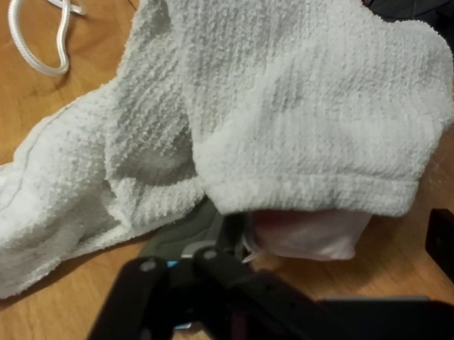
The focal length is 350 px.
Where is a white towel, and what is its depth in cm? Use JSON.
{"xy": [304, 85], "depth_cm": 14.5}
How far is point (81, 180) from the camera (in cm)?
18.2
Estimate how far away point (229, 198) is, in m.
0.134
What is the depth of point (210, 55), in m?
0.147
